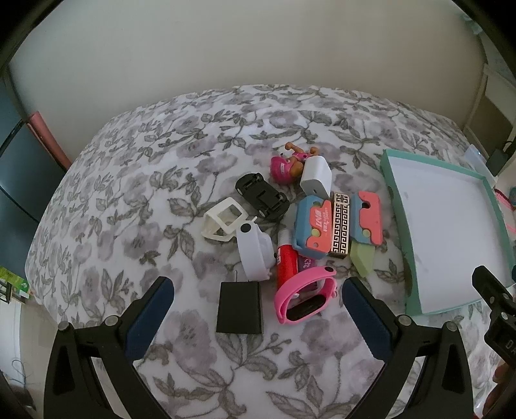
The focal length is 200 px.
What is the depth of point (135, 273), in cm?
22.0
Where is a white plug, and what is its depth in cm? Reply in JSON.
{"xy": [316, 176], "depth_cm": 20.7}
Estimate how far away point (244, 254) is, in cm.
16.7
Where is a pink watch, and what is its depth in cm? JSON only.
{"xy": [304, 295], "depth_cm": 18.6}
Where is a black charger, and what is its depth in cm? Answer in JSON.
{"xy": [239, 308], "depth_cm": 16.3}
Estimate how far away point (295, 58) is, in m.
0.38
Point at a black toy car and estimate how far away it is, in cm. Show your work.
Location: (262, 196)
Endpoints: (252, 207), (271, 185)
Span in pixels = √((271 − 252)² + (207 − 185)²) = 29 px
True span ≈ 3.5 cm
Depth = focal length × true span / span in pixels = 200 × 3.5 / 29 = 24.1 cm
